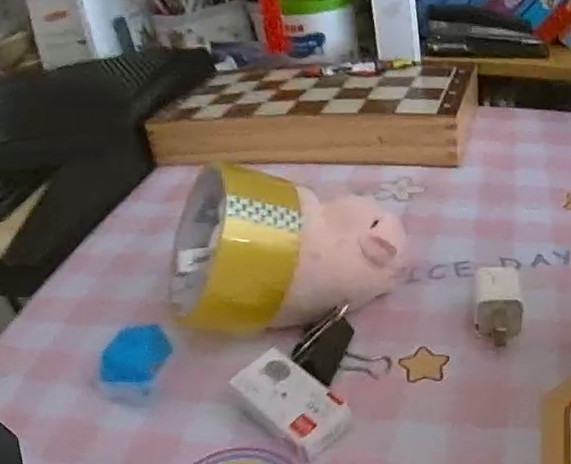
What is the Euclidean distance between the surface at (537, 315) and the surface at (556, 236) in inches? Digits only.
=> 3.3
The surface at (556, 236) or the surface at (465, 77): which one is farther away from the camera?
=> surface at (465, 77)
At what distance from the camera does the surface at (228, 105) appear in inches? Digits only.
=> 21.6
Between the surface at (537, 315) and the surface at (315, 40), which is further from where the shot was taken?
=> surface at (315, 40)
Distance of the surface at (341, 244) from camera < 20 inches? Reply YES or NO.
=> YES.
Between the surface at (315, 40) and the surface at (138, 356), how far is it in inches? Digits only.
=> 18.2
